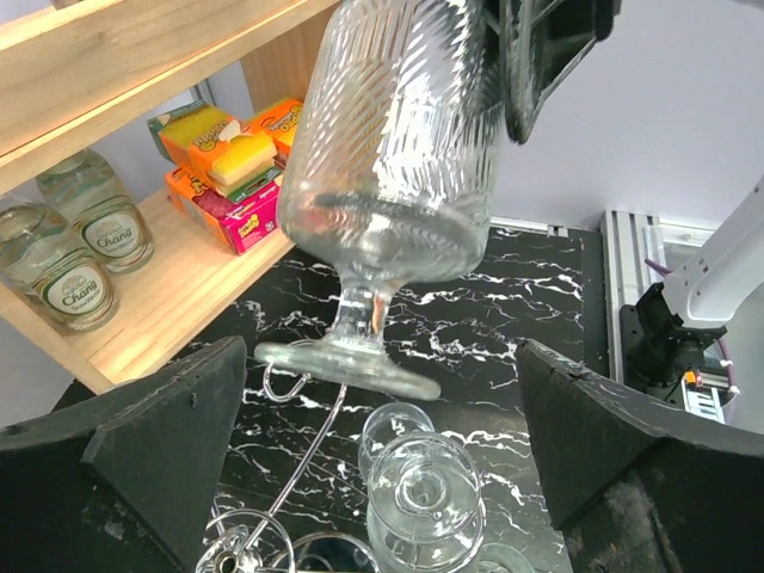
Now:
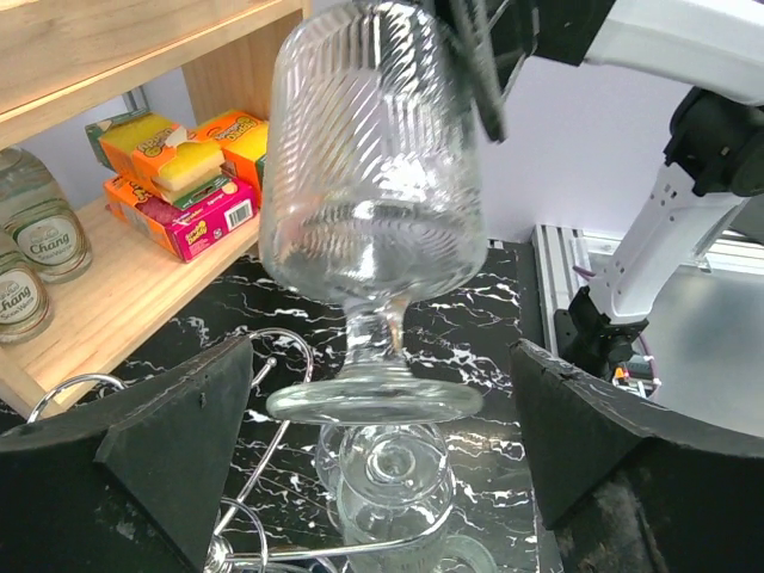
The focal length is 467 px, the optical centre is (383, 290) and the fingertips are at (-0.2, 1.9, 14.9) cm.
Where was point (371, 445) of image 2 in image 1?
[400, 473]
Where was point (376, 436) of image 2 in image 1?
[407, 460]
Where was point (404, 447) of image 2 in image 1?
[435, 473]
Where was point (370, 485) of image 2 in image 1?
[398, 513]
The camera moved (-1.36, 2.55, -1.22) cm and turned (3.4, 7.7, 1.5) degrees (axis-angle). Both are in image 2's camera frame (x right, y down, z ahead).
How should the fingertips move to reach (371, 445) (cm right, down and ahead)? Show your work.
Same point in image 1: (400, 473)
Lens distortion: small
Without the rotation = (400, 473) rotated by (-3.4, -7.7, -1.5) degrees = (342, 507)
Parallax in y = 507 - 445 = 62 px
Pixels from centre = 507 - 290 = 217 px
Depth = (focal length * move down - pixels from centre * move ahead) / parallax = (467 * 2.55 - 217 * (-1.22)) / 62 = (1190.85 - (-264.74)) / 62 = 1455.59 / 62 = 23.5 cm
Right of the camera = (x - centre x) * depth / focal length = (371 - 383) * 23.5 / 467 = -0.6 cm
Down from the camera = (y - centre y) * depth / focal length = (445 - 290) * 23.5 / 467 = 7.8 cm
Offset = (right, down, depth) - fingertips = (-0.6, 7.8, 23.5) - (-0.2, 1.9, 14.9) = (-0.4, 5.9, 8.6) cm
Between the fingers? no
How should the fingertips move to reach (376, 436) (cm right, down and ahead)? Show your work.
Same point in image 1: (407, 460)
Lens distortion: small
Without the rotation = (407, 460) rotated by (-3.4, -7.7, -1.5) degrees = (349, 493)
Parallax in y = 493 - 436 = 57 px
Pixels from centre = 493 - 290 = 203 px
Depth = (focal length * move down - pixels from centre * move ahead) / parallax = (467 * 2.55 - 203 * (-1.22)) / 57 = (1190.85 - (-247.66)) / 57 = 1438.51 / 57 = 25.2 cm
Right of the camera = (x - centre x) * depth / focal length = (376 - 383) * 25.2 / 467 = -0.4 cm
Down from the camera = (y - centre y) * depth / focal length = (436 - 290) * 25.2 / 467 = 7.9 cm
Offset = (right, down, depth) - fingertips = (-0.4, 7.9, 25.2) - (-0.2, 1.9, 14.9) = (-0.2, 6.0, 10.3) cm
Between the fingers? no
